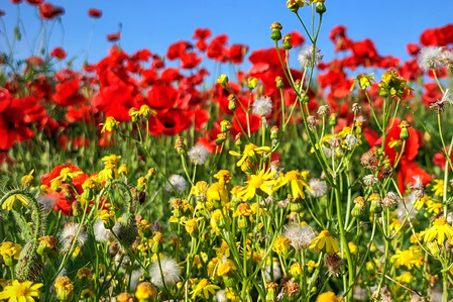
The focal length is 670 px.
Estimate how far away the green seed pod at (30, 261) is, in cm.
53.8
